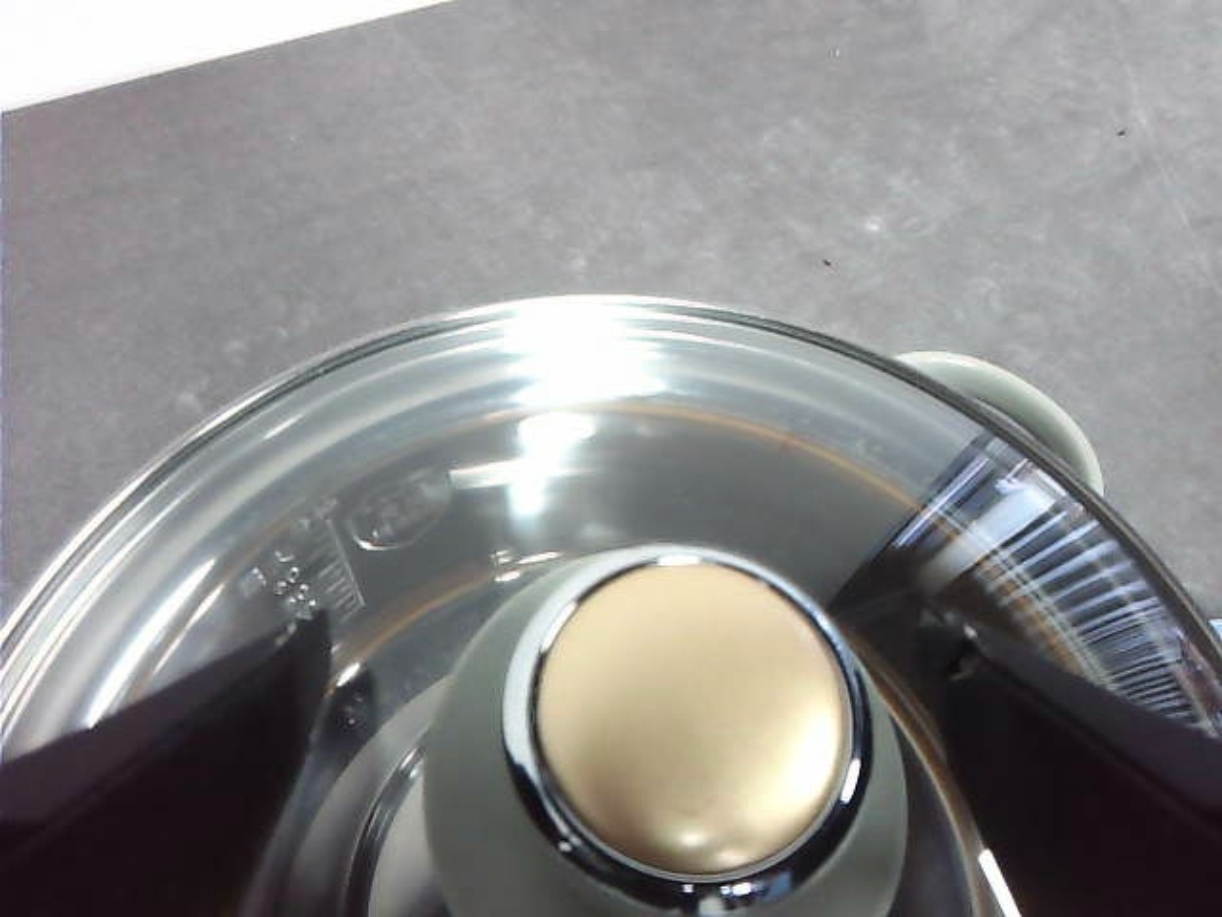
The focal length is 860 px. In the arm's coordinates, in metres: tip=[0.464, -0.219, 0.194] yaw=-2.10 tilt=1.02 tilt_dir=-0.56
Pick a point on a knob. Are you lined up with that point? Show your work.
Knob: at (688, 717)
Where the gripper would land if it went straight down: (624, 634)
Gap right in the picture ~ 0.007 m
Gap up in the picture ~ -0.020 m
Picture right, in the arm's axes = (cos(yaw), sin(yaw)) = (cos(-2.10), sin(-2.10)) = (-0.505, -0.863)
Picture up, in the arm's axes = (-sin(yaw), cos(yaw)) = (0.863, -0.505)
Move = gap right * picture right + gap up * picture up = 0.007 * (-0.505, -0.863) + (-0.020) * (0.863, -0.505) = (-0.021, 0.004) m
Goal = tip + move = (0.464, -0.219) + (-0.021, 0.004) = (0.443, -0.215) m
Distance to move = sqrt((-0.021)**2 + 0.004**2) = 0.021 m
Lined up (within 0.02 m)? 0.021 >= 0.02, so no
